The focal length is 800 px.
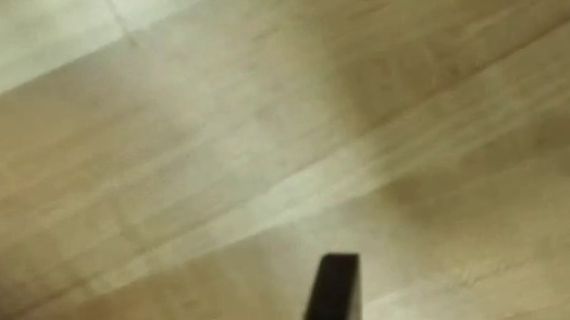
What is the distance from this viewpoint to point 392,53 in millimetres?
168

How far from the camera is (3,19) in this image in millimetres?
185

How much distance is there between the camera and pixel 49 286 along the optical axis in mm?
208

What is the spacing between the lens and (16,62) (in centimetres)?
18.8

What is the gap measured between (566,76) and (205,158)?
3.23 inches

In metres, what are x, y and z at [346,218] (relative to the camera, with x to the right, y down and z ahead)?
(0.014, 0.013, 0.184)

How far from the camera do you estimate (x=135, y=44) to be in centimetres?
18.0

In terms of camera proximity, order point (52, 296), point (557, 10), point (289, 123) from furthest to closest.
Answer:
point (52, 296), point (289, 123), point (557, 10)

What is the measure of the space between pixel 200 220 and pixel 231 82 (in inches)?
1.36

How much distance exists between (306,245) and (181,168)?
33mm

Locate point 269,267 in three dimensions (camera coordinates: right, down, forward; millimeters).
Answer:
(-3, 26, 193)

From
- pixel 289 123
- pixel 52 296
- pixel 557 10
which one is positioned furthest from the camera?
pixel 52 296

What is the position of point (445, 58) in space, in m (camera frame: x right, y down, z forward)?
(0.034, -0.022, 0.166)

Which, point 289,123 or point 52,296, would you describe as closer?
point 289,123

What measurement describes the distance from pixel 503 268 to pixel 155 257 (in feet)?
0.271

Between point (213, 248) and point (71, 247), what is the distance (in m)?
0.034

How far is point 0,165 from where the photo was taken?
0.650 ft

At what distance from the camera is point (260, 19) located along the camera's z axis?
0.565ft

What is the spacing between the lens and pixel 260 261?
19.3 cm

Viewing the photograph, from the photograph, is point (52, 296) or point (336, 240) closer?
point (336, 240)

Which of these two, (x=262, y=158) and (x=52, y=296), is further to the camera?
(x=52, y=296)

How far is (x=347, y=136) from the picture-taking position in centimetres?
17.7
